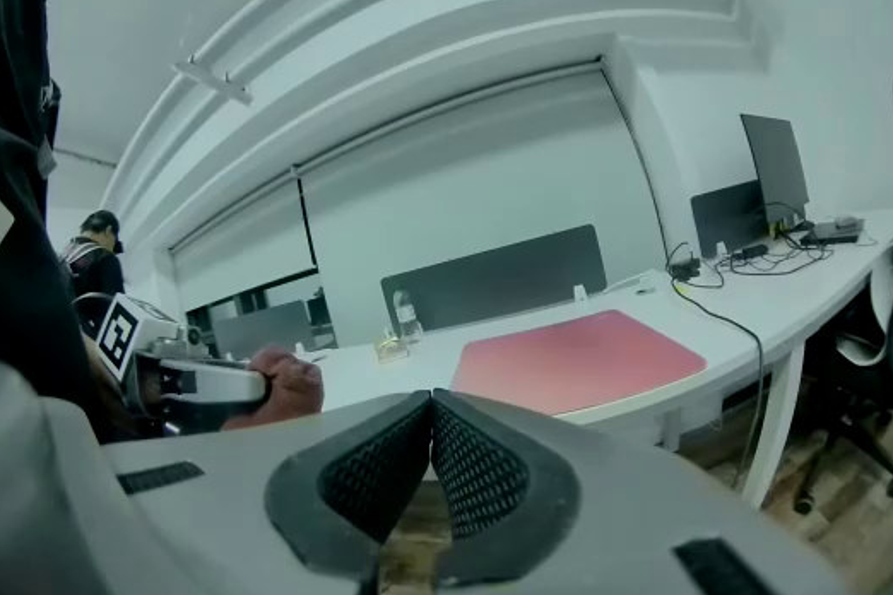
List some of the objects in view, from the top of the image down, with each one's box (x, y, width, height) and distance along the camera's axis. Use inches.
- white roller blind: [305, 72, 359, 273], 42.5 in
- white roller blind: [173, 185, 140, 126], 59.2 in
- dark gray desk divider: [381, 224, 226, 106], 33.6 in
- clear plastic bottle: [393, 289, 30, 55], 35.3 in
- dark gray desk divider: [214, 301, 101, 58], 43.8 in
- pink desk mat: [452, 309, 253, 105], 16.7 in

